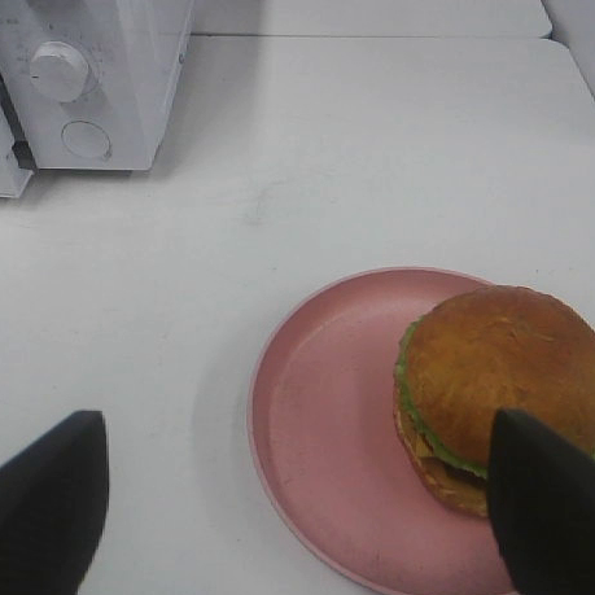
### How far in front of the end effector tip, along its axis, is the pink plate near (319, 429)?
approx. 22.5cm

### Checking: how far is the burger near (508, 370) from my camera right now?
approx. 30.3cm

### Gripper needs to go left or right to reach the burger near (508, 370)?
right

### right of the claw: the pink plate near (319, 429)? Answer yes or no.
yes

